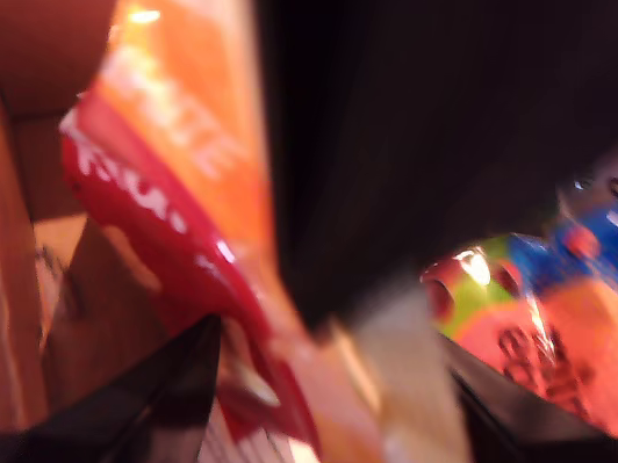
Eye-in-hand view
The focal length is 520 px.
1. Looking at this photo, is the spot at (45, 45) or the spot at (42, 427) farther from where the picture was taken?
spot at (45, 45)
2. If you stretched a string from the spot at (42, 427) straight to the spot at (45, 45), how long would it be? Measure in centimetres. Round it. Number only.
12
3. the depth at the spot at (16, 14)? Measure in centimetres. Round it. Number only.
14
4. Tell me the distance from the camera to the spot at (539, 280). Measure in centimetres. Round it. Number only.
19
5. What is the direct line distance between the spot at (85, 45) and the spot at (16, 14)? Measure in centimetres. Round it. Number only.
2
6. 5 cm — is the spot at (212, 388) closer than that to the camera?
nope
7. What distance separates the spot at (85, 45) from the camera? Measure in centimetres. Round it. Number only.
16
